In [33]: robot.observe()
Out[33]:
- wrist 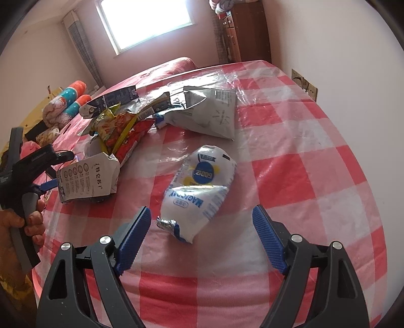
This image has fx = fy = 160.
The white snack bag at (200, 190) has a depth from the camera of 13.5 cm.
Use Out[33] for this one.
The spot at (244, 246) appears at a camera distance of 11.3 cm.
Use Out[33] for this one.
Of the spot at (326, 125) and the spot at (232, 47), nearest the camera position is the spot at (326, 125).
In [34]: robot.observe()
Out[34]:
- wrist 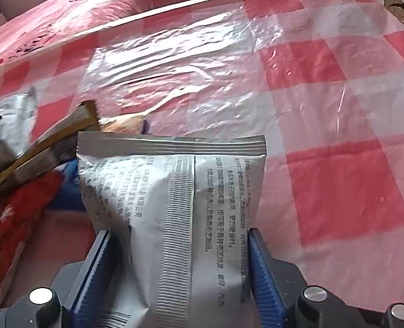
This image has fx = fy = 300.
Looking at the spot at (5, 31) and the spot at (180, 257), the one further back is the spot at (5, 31).
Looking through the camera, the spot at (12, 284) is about 15.2 cm away.
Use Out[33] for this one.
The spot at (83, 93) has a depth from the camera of 153.8 cm.
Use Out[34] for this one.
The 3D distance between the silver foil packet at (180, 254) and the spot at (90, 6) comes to 98.8 cm.
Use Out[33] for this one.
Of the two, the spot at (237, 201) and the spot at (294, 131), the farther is the spot at (294, 131).
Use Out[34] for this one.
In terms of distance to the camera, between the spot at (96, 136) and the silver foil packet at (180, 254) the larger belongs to the spot at (96, 136).
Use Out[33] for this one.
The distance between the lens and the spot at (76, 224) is 17.0 cm.
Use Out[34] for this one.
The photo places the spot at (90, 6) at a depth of 84.5 cm.
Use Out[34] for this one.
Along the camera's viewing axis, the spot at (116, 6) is 78.3 cm out.
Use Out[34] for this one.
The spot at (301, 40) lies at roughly 22.6 cm from the camera.
